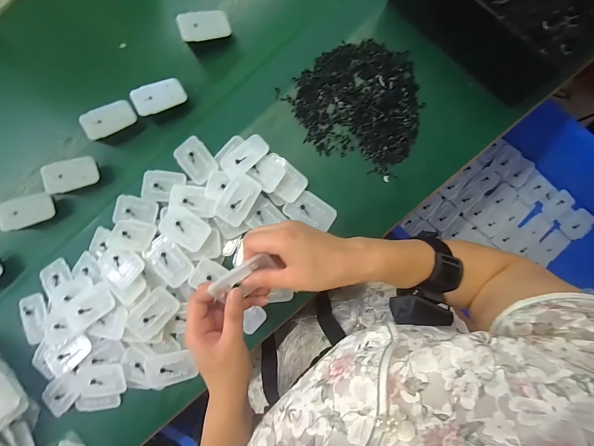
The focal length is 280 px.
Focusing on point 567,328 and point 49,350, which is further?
point 49,350

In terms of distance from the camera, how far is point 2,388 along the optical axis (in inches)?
14.54

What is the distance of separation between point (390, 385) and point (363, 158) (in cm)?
28.2

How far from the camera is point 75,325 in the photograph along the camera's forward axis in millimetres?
376

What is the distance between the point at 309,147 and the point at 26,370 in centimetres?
51.3

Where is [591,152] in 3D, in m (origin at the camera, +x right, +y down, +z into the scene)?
(0.579, -0.138, 0.543)

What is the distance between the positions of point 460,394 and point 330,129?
1.083 feet

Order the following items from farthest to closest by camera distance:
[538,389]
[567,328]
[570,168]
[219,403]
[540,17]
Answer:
[570,168] → [540,17] → [219,403] → [567,328] → [538,389]

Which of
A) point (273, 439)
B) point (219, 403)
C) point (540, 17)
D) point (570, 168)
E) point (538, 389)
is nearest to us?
point (538, 389)

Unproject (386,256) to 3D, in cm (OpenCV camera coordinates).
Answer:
(8.7, 3.2, 26.8)

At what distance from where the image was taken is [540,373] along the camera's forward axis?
0.510 ft

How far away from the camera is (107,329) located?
381mm

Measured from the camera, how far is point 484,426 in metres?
0.152

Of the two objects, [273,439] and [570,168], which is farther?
[570,168]

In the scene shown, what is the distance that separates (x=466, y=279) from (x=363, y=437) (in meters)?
0.196

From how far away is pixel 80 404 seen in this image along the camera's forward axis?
39.5 cm

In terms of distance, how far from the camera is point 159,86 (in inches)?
15.07

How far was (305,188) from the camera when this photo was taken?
0.386 metres

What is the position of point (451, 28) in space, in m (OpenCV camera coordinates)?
(0.194, -0.244, 0.346)

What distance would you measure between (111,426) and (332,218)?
0.430 m

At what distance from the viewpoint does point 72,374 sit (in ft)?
1.279

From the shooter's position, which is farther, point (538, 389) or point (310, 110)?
point (310, 110)

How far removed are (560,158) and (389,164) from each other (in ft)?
1.636
